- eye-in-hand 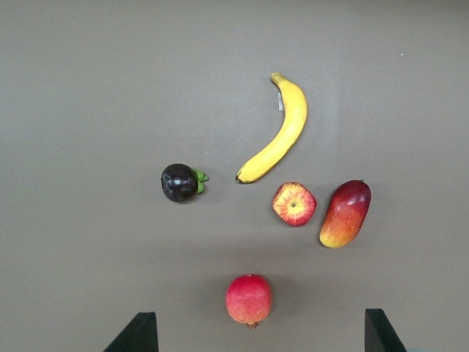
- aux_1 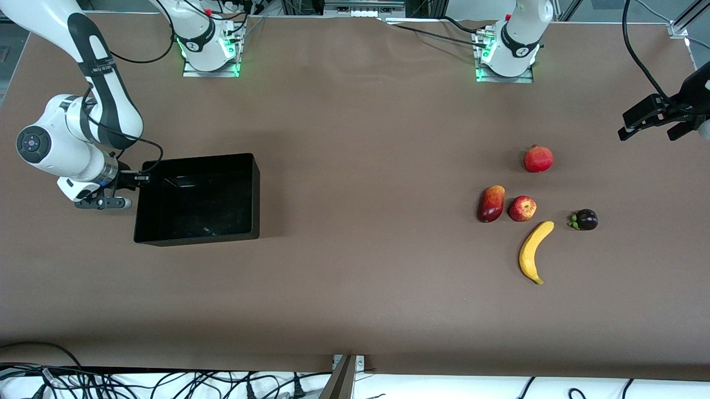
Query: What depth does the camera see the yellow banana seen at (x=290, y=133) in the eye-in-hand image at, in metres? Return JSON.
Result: {"estimate_m": 0.570}
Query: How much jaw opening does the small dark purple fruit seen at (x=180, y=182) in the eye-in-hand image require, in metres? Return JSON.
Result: {"estimate_m": 0.067}
